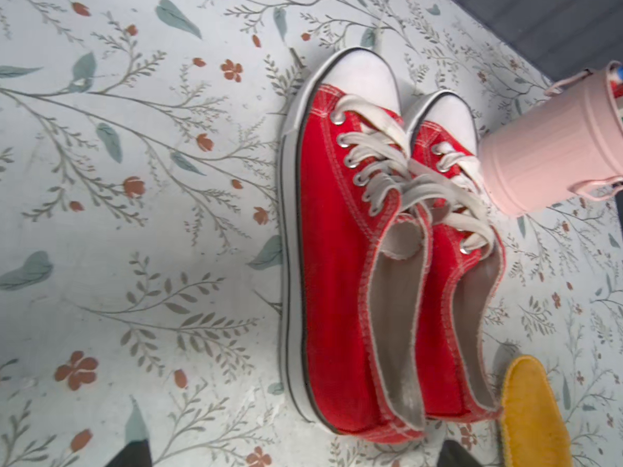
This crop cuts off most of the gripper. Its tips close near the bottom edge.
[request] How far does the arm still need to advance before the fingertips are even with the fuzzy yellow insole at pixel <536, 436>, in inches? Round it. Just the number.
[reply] 5
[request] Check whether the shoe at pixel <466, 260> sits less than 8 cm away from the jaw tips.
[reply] no
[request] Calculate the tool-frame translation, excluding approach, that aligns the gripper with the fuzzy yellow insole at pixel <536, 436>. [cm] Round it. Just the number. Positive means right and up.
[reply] (21, -17)
